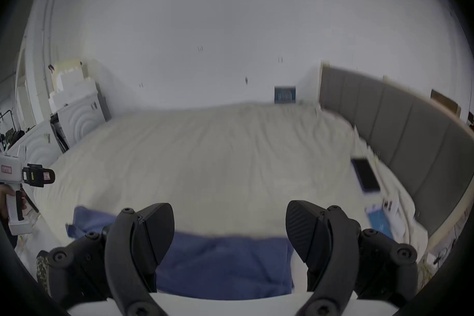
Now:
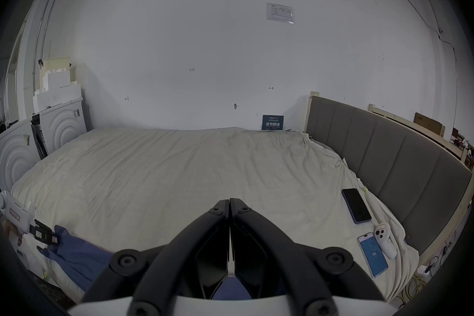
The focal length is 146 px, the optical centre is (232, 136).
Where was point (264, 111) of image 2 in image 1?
[276, 83]
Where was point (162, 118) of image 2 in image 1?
[176, 98]
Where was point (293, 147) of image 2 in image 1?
[304, 117]
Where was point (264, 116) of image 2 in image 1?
[275, 88]
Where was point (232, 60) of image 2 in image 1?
[238, 35]
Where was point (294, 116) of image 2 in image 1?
[306, 86]
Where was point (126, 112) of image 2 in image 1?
[141, 98]
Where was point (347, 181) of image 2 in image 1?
[357, 149]
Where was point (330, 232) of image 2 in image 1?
[337, 198]
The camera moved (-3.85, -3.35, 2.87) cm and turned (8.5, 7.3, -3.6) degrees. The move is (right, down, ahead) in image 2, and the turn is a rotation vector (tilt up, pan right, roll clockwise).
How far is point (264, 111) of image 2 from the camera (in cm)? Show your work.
Match in image 1: (276, 83)
Lens distortion: small
Without the rotation = (276, 83) rotated by (-8.5, -7.3, 3.6) degrees = (257, 110)
Disparity in x = 257 - 264 = -7 px, too small to triangulate
Depth ≈ 114.7 cm
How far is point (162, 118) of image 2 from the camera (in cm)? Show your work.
Match in image 1: (176, 98)
Lens distortion: too large to triangulate
Depth ≈ 115.8 cm
